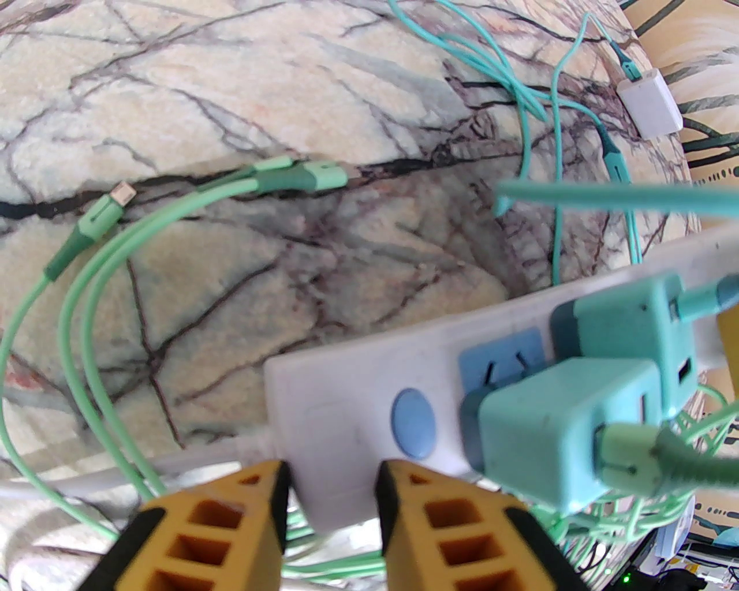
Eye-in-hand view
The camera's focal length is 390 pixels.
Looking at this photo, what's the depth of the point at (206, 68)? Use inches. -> 4.5 in
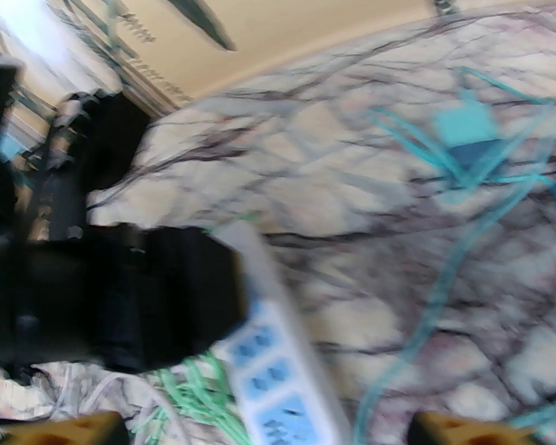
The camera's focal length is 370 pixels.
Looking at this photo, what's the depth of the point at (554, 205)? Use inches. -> 7.1 in
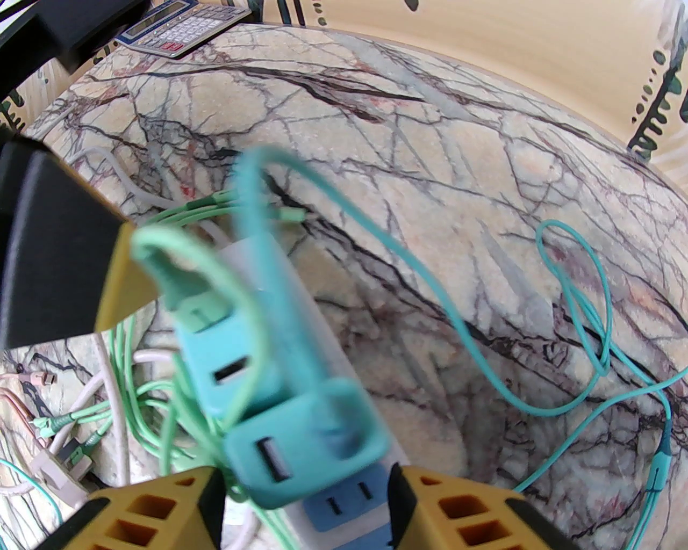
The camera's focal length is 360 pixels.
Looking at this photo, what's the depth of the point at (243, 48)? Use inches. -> 13.1 in
